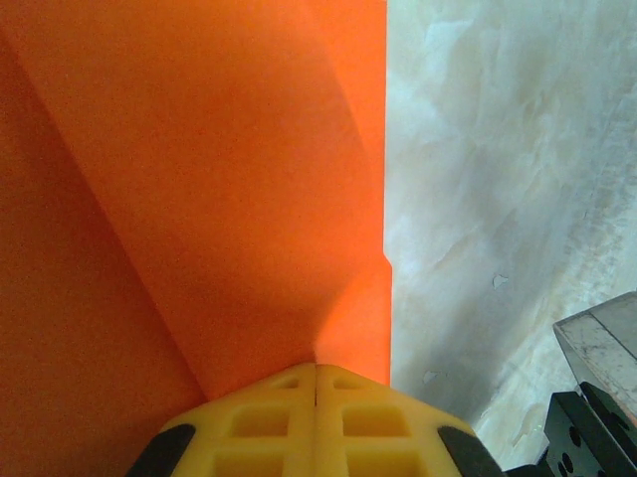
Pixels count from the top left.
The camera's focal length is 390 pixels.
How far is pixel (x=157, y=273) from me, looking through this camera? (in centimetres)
approximately 6.1 centimetres
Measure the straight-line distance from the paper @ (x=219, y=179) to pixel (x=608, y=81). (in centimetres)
approximately 22.1 centimetres
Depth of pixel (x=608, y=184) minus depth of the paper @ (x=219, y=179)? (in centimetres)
approximately 18.6 centimetres
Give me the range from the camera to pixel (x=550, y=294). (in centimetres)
approximately 22.3 centimetres
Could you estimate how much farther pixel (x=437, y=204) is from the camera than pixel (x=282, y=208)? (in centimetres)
approximately 4.0 centimetres
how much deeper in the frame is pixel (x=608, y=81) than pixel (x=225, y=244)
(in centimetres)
approximately 12.7 centimetres
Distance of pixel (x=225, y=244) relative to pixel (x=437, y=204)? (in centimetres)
approximately 7.0 centimetres
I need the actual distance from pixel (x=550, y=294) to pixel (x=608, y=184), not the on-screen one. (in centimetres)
approximately 9.0 centimetres
